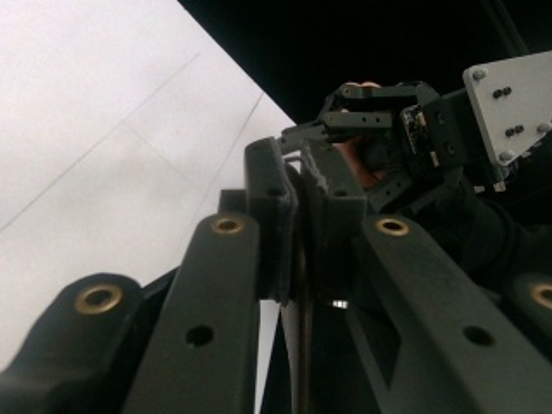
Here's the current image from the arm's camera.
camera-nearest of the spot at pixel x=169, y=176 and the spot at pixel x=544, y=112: The spot at pixel x=544, y=112
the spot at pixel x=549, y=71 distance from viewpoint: 21.0 cm
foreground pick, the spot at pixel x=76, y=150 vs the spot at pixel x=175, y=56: The spot at pixel x=76, y=150
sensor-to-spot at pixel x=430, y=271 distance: 6.6 cm
